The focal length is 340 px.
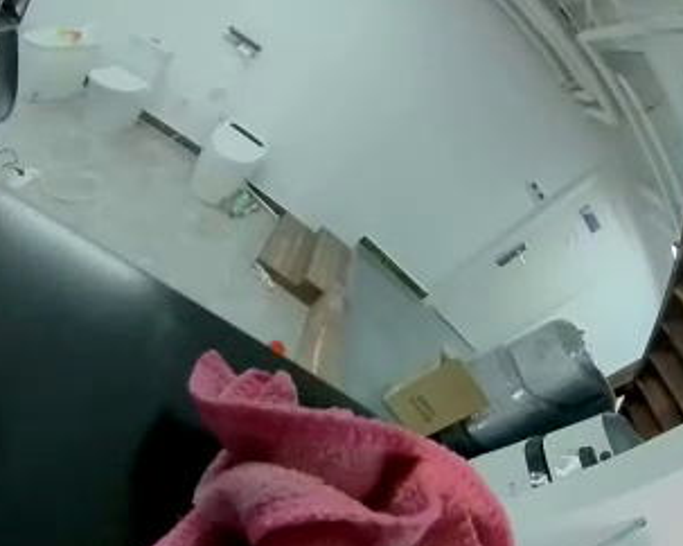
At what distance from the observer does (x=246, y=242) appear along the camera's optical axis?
2.614m

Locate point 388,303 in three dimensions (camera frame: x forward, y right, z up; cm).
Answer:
(309.5, 42.5, -26.2)

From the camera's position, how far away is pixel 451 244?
10.925 feet

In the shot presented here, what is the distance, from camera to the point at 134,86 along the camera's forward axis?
2395 mm

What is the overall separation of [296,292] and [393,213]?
50.25 inches

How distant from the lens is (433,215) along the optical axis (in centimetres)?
322.3

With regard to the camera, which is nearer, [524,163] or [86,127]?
[86,127]

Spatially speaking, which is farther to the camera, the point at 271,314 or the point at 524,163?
the point at 524,163

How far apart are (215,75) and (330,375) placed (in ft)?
8.584

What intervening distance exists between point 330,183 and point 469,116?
4.223ft

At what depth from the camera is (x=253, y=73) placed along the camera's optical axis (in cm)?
274.3

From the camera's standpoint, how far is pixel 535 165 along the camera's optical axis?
9.558 feet

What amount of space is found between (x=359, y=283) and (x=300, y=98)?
5.238 feet

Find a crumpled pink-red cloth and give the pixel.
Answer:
(332, 495)

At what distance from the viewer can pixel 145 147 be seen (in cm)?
261.9

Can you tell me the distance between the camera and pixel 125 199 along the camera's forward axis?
80.25 inches

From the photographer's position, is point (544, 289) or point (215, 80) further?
point (544, 289)

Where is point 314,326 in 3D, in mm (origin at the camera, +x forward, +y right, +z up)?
(2181, -172, -333)
